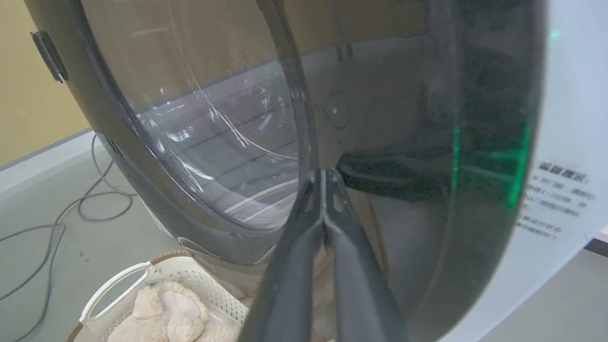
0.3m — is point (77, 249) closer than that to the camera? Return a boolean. false
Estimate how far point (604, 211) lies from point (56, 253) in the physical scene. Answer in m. 0.944m
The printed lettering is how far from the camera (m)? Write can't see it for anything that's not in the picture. 0.128m
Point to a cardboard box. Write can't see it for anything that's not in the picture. can't see it
